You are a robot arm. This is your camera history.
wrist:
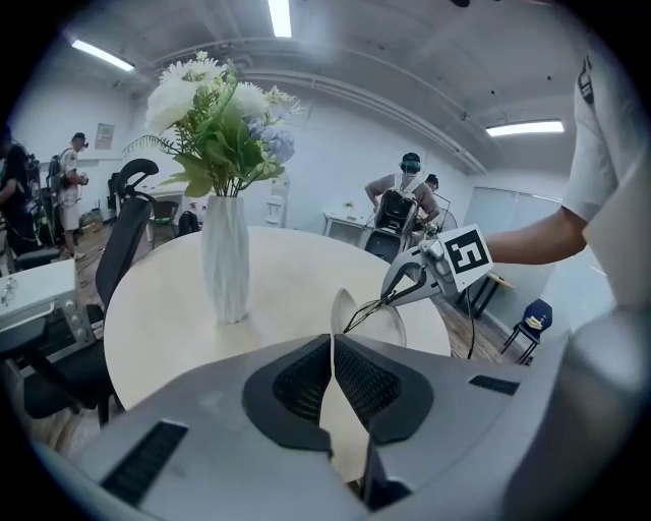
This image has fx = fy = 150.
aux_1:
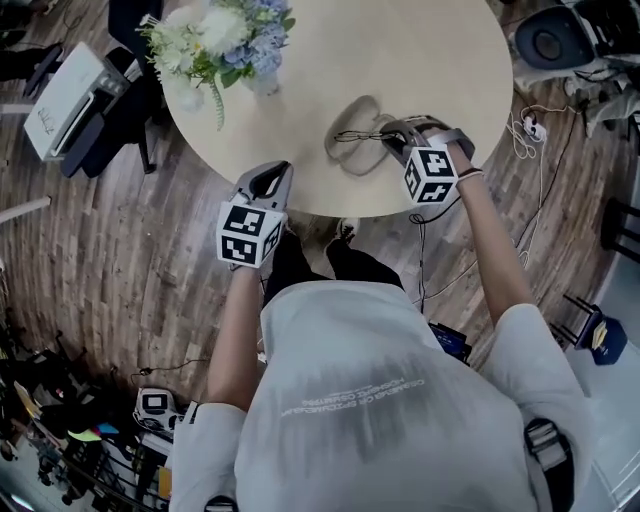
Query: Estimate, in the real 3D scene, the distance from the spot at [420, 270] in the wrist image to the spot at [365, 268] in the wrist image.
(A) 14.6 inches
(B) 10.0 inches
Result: (A)
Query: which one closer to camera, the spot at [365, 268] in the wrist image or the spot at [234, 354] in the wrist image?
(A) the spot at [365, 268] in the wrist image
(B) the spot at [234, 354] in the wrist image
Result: (B)
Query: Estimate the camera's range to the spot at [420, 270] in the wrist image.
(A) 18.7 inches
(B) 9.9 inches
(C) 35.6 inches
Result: (B)
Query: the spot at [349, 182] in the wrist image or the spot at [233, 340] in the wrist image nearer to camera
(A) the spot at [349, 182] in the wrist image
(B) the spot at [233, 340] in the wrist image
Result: (B)
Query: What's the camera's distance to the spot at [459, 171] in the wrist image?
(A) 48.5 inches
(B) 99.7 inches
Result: (B)
